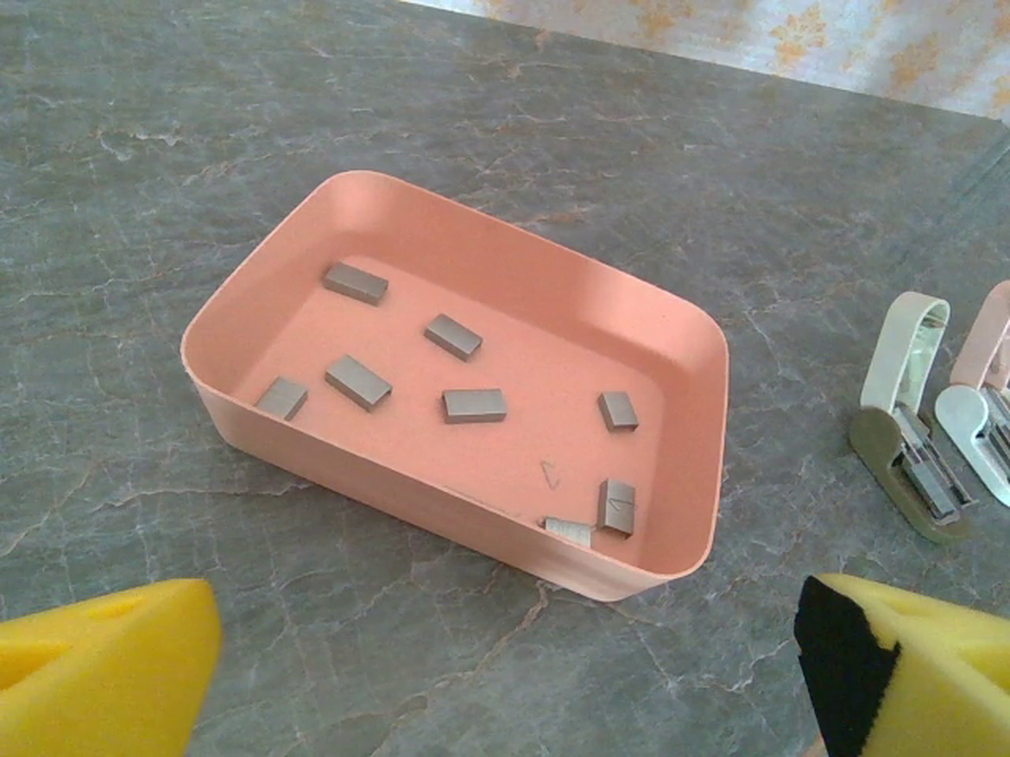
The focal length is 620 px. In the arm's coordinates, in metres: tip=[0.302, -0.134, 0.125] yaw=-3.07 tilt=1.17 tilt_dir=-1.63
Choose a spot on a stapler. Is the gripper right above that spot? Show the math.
Stapler: pixel (889, 434)
Where the gripper would land: (395, 744)
Offset right in the picture ≈ 0.212 m
Offset up in the picture ≈ 0.132 m
Picture right, in the arm's axes = (cos(yaw), sin(yaw)) = (cos(-3.07), sin(-3.07)) = (-0.997, -0.072)
Picture up, in the arm's axes = (-sin(yaw), cos(yaw)) = (0.072, -0.997)
Move = offset right × picture right + offset up × picture up = 0.212 × (-0.997, -0.072) + 0.132 × (0.072, -0.997) = (-0.202, -0.147) m
Target = tip + move = (0.302, -0.134) + (-0.202, -0.147) = (0.100, -0.281) m
Distance to move = √((-0.202)² + (-0.147)²) = 0.250 m
Lined up (within 0.02 m)? 0.250 ≥ 0.02, so no
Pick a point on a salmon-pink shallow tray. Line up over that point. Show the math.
Salmon-pink shallow tray: pixel (573, 330)
Where the gripper would land: (395, 744)
Offset right in the picture ≈ 0.062 m
Offset up in the picture ≈ 0.170 m
Picture right, in the arm's axes = (cos(yaw), sin(yaw)) = (cos(-3.07), sin(-3.07)) = (-0.997, -0.072)
Picture up, in the arm's axes = (-sin(yaw), cos(yaw)) = (0.072, -0.997)
Move = offset right × picture right + offset up × picture up = 0.062 × (-0.997, -0.072) + 0.170 × (0.072, -0.997) = (-0.050, -0.174) m
Target = tip + move = (0.302, -0.134) + (-0.050, -0.174) = (0.252, -0.308) m
Distance to move = √((-0.050)² + (-0.174)²) = 0.181 m
Lined up to begin with (within 0.02 m)? 0.181 ≥ 0.02, so no
